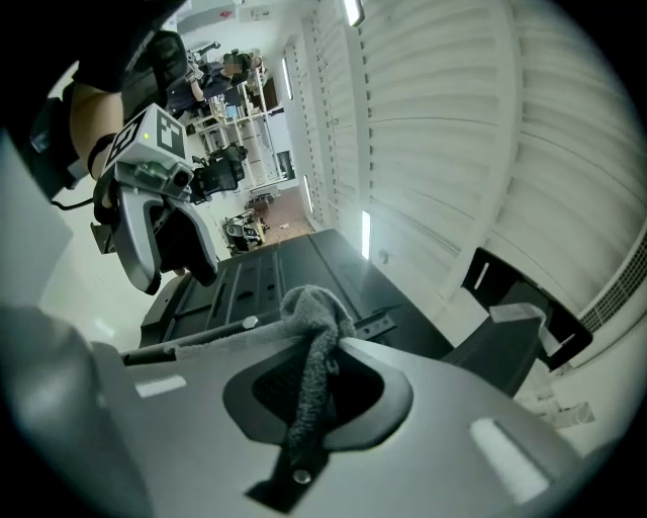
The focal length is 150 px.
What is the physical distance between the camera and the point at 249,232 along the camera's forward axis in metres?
3.85

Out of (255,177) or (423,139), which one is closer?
(423,139)

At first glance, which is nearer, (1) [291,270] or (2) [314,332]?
(2) [314,332]

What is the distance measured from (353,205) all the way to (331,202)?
104.0cm

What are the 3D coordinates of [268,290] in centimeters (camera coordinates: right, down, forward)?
(-8.7, 4.9, 22.7)

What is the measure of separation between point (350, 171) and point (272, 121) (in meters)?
3.34

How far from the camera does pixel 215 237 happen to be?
284.8 cm

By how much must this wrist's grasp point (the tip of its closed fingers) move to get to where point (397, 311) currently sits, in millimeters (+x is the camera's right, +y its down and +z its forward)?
(148, 47, 163)

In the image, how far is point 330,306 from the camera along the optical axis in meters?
0.10

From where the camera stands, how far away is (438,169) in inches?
42.82

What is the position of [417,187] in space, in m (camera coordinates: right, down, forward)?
(0.995, -0.771, 1.411)

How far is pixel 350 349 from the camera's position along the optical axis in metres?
0.08

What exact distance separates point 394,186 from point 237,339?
2.12 meters

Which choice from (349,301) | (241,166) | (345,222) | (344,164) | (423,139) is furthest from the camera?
(345,222)

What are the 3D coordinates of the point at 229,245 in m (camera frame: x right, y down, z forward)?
(-2.335, -0.346, 3.427)

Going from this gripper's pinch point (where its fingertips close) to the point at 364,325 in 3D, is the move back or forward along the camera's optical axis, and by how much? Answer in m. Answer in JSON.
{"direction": "forward", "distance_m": 0.103}

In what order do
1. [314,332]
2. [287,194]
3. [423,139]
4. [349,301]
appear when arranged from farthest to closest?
[287,194] → [423,139] → [349,301] → [314,332]

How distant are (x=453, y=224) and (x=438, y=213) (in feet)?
0.63

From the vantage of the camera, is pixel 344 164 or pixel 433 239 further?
pixel 344 164

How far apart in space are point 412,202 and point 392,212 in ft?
1.35

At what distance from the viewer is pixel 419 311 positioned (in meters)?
0.27

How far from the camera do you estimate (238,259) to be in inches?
20.34

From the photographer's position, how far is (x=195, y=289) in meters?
0.41

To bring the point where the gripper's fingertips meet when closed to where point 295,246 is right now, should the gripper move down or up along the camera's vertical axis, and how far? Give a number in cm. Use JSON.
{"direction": "up", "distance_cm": 9.8}

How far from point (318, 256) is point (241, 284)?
0.25 meters

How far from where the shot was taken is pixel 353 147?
216.7 centimetres

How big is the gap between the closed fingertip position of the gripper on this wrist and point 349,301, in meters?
0.20
